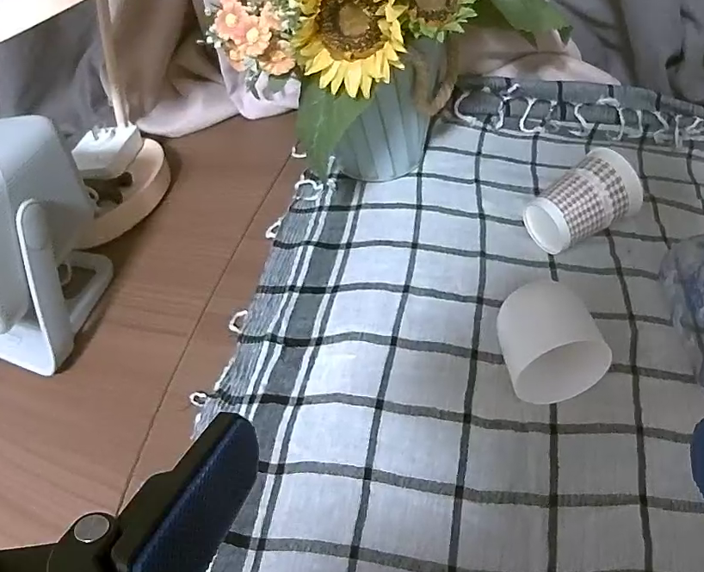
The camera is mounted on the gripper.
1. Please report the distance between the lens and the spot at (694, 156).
50.4 cm
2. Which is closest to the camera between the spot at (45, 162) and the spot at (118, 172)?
The spot at (45, 162)
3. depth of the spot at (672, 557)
24.8 cm
